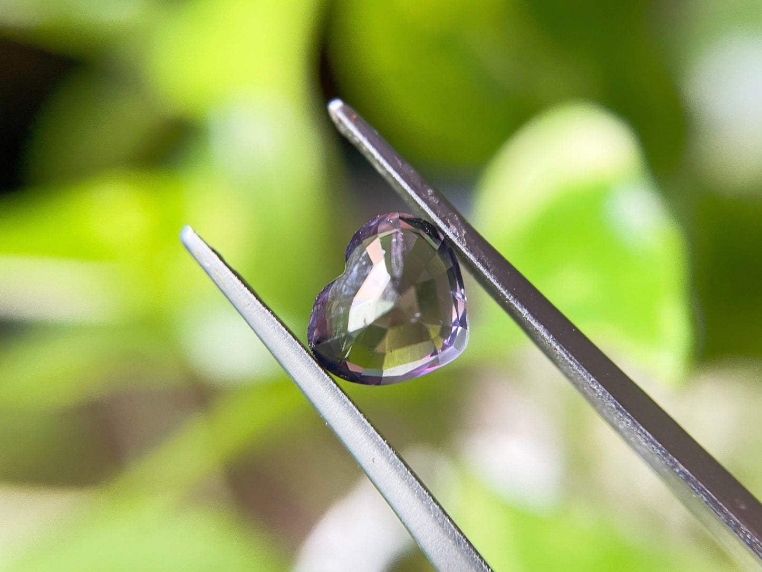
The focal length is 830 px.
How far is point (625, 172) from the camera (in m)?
0.143
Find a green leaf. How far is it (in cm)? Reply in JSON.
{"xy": [590, 236], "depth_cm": 14.1}
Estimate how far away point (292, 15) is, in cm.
14.9
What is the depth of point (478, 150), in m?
0.153
